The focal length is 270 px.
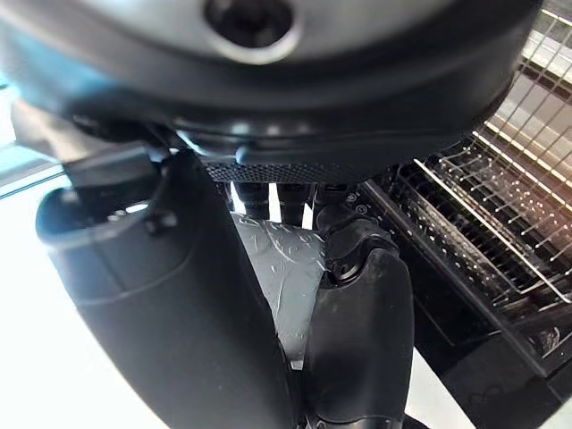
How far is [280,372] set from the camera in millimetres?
76

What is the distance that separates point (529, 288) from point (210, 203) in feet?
1.373

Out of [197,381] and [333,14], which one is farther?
[197,381]

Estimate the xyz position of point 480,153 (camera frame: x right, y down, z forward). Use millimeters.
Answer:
(327, -119, 450)

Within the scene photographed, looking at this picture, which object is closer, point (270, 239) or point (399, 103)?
point (399, 103)

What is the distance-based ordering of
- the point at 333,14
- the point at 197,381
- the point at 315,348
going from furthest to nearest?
the point at 315,348, the point at 197,381, the point at 333,14

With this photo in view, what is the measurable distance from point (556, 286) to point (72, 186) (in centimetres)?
46.4

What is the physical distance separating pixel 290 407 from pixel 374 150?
7.8 centimetres

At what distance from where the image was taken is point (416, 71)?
4.6cm

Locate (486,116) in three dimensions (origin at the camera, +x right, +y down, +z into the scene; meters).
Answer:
(0.045, -0.024, 0.060)

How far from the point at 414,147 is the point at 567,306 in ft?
1.301

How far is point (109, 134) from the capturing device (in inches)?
1.94

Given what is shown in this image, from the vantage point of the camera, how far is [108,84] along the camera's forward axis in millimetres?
43

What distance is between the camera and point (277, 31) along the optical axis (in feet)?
0.133

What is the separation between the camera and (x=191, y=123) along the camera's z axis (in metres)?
0.050

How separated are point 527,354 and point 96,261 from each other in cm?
38.6

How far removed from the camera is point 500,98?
0.190 feet

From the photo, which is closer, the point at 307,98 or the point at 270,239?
the point at 307,98

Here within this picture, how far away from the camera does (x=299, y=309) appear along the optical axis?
93 millimetres

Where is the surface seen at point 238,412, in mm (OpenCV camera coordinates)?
(-12, 49, 70)

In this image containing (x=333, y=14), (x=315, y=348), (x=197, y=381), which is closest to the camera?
(x=333, y=14)

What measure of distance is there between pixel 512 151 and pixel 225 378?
1.802ft

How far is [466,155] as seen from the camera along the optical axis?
0.451 m
